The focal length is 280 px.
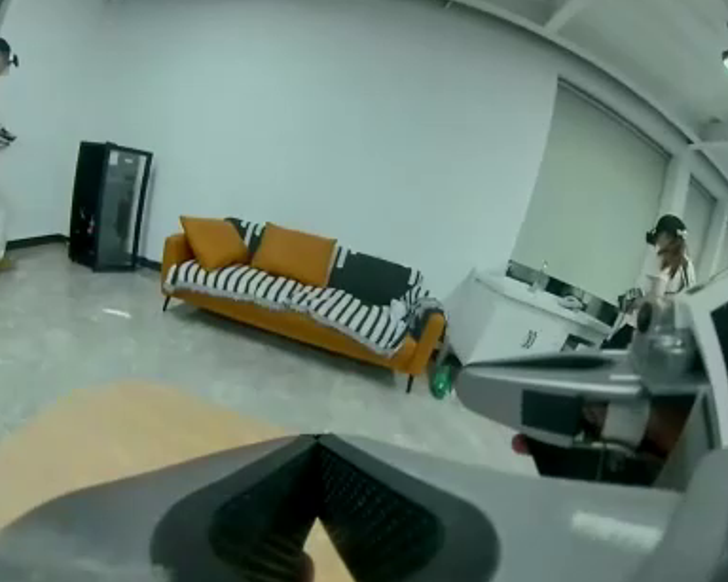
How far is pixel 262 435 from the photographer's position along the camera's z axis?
52.9 cm

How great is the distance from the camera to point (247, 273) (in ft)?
5.31

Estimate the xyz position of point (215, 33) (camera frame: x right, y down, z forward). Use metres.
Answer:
(-1.043, -2.005, 1.549)

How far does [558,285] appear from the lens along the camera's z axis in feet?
7.59

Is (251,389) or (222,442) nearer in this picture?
(222,442)

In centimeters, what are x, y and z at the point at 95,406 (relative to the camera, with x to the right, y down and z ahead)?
(-51.7, 23.5, 38.9)

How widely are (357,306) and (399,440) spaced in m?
0.77

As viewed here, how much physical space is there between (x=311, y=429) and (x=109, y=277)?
192.3 cm

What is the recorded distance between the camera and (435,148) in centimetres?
186.0

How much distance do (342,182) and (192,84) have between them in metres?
1.44

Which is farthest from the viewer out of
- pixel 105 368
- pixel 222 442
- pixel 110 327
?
pixel 110 327

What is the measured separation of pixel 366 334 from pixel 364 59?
1.83 metres

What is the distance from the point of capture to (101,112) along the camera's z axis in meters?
1.64

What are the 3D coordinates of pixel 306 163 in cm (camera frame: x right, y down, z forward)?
(-38.3, -89.5, 187.2)

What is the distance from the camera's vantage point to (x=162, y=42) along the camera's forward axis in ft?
5.00

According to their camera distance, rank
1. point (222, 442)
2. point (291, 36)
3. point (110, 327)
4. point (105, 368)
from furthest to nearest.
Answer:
1. point (291, 36)
2. point (110, 327)
3. point (105, 368)
4. point (222, 442)

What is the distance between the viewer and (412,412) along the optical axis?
4.990 feet

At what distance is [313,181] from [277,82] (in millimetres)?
780

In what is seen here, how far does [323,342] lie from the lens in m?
1.55

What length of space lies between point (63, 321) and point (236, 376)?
1066 millimetres

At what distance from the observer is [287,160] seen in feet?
6.10

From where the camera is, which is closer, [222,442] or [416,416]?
[222,442]

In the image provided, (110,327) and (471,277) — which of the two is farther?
(471,277)
